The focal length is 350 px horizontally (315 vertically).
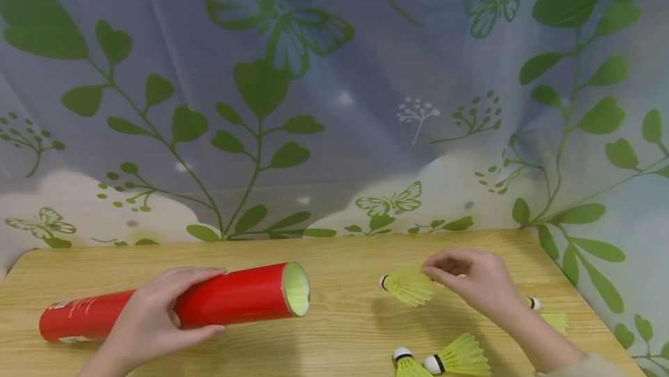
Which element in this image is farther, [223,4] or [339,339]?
[339,339]

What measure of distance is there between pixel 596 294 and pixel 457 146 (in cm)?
34.5

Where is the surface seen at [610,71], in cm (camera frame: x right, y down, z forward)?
(33.6, -15.8, 47.5)

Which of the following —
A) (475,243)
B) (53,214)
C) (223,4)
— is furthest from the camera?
(475,243)

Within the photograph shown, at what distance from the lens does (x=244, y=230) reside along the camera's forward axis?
0.637m

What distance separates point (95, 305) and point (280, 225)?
1.044ft

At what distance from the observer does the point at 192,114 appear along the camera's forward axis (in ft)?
1.449

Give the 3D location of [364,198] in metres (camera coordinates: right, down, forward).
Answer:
(0.050, 0.020, 0.607)

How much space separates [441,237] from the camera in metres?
0.720

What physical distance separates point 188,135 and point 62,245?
39.8cm

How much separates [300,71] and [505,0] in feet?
0.744

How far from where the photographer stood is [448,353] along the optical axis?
484 millimetres

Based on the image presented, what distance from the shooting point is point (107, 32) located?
36.0 cm

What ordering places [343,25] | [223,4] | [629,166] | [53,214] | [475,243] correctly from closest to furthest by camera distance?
[223,4] < [343,25] < [629,166] < [53,214] < [475,243]

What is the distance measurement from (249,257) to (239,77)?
37.4 centimetres

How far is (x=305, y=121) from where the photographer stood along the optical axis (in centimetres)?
46.7

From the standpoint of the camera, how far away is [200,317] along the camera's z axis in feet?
1.235

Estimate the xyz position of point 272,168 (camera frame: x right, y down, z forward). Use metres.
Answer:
(-0.095, -0.033, 0.524)

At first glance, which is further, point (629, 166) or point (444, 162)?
point (444, 162)

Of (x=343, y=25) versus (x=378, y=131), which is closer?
(x=343, y=25)

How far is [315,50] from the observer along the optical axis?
1.374ft

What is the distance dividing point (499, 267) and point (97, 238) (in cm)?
65.8

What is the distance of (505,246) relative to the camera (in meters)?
0.699
